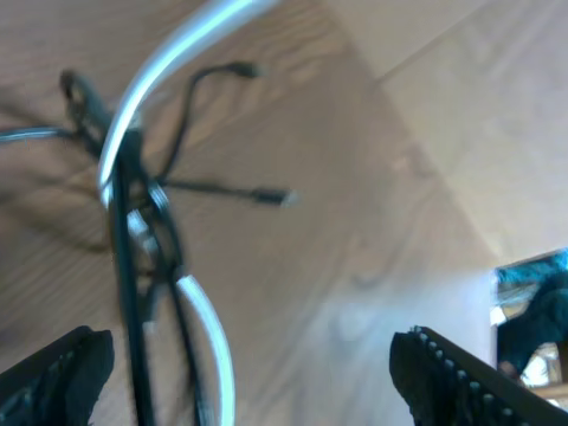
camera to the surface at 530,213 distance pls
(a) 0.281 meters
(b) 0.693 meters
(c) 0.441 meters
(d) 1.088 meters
b
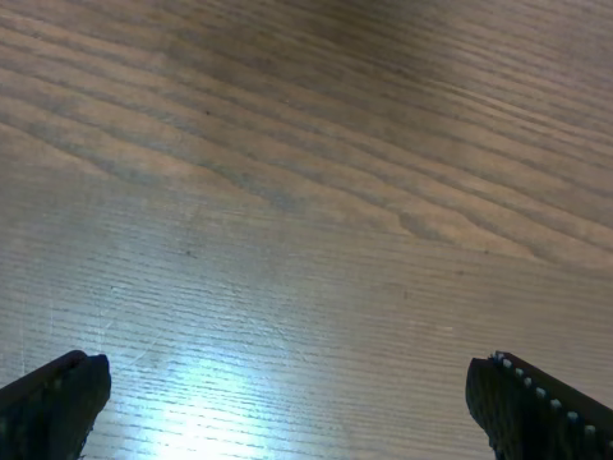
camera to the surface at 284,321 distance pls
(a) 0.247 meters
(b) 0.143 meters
a
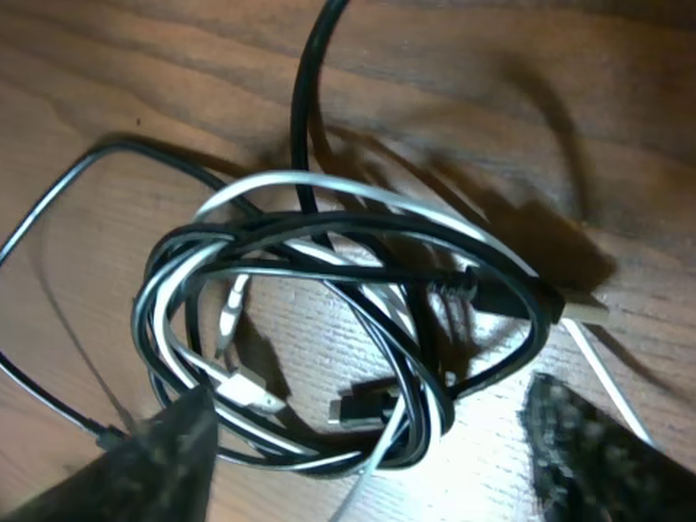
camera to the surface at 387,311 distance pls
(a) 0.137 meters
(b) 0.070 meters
a
